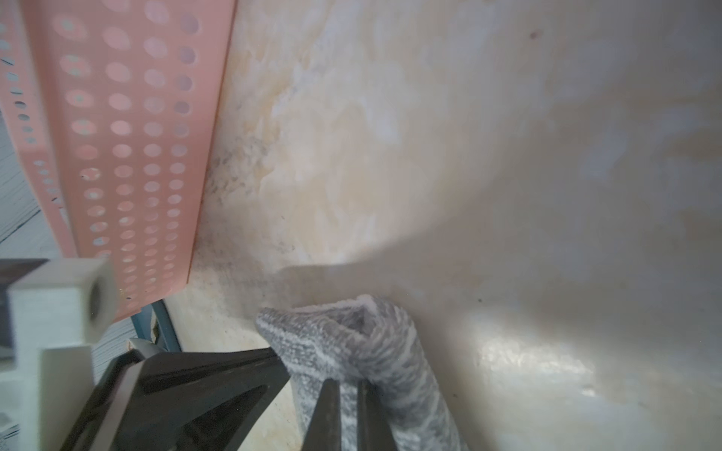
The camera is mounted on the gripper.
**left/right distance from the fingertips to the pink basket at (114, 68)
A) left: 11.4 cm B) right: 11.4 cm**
A

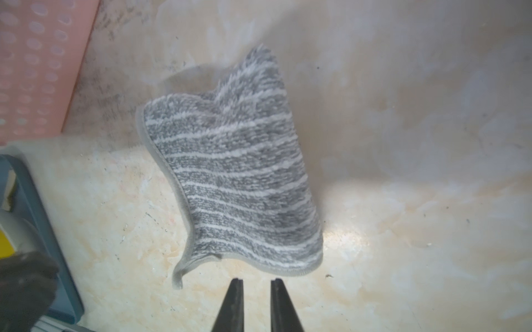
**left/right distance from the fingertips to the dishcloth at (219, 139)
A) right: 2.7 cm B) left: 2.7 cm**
B

